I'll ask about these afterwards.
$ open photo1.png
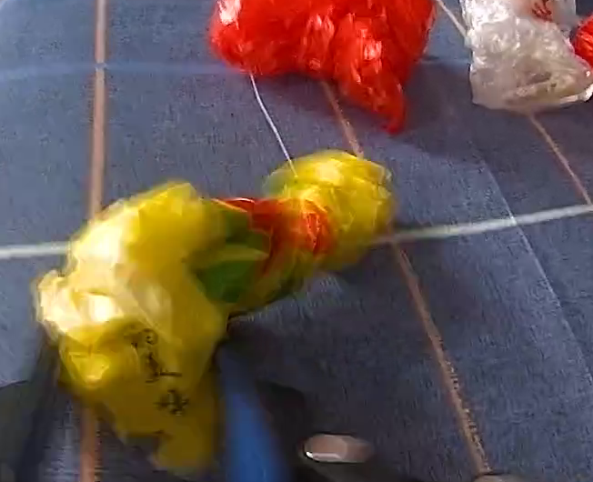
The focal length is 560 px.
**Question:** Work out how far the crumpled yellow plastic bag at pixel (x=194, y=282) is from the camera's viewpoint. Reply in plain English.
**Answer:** Depth: 4.1 in.

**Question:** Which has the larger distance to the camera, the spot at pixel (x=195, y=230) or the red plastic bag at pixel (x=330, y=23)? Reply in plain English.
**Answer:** Looks like the red plastic bag at pixel (x=330, y=23).

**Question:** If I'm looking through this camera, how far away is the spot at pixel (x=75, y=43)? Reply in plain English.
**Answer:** The spot at pixel (x=75, y=43) sits about 8.5 in away.

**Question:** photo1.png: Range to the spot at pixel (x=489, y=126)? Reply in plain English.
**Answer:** Somewhere near 8.7 in.

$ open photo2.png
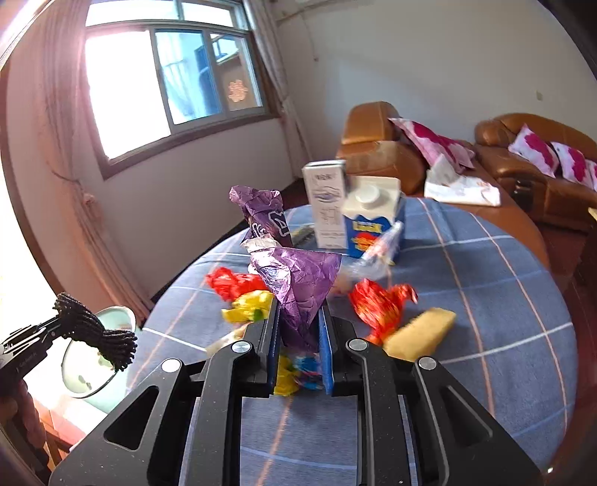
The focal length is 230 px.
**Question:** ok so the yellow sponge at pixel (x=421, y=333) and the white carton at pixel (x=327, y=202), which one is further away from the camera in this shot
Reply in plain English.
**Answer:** The white carton, by depth.

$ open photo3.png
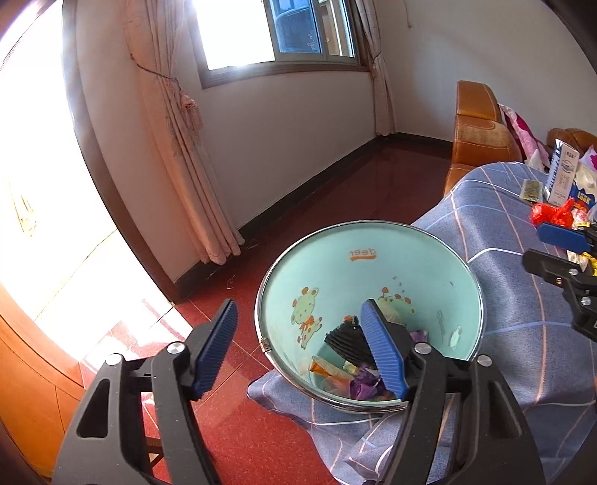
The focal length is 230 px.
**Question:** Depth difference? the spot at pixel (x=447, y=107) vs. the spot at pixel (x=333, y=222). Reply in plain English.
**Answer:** About 15.3 in further away.

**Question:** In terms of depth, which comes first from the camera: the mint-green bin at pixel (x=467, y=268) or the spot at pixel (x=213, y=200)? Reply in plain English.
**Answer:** Should be the mint-green bin at pixel (x=467, y=268).

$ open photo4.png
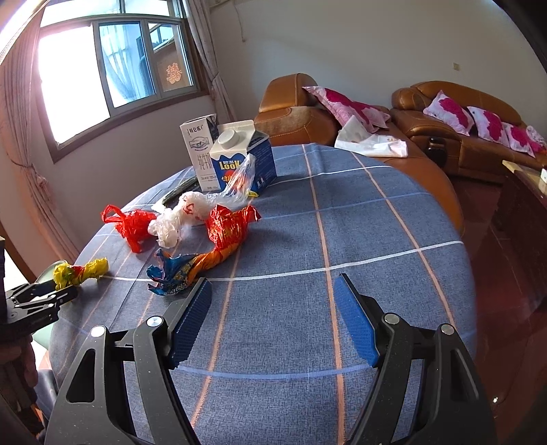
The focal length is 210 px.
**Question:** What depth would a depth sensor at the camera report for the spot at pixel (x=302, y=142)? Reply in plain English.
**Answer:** Around 40.9 in.

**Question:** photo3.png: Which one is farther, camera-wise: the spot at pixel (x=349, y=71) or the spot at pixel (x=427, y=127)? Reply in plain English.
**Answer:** That's the spot at pixel (x=427, y=127).

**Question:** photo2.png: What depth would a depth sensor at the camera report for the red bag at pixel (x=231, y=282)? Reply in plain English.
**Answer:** Looks like 10.2 in.

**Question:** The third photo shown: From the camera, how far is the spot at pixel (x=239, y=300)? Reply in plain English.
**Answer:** Roughly 39.4 in.

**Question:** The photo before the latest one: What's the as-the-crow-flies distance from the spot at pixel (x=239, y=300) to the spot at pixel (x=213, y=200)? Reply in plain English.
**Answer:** ~18.0 in

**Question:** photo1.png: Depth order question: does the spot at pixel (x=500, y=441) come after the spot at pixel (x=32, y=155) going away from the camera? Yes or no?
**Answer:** no

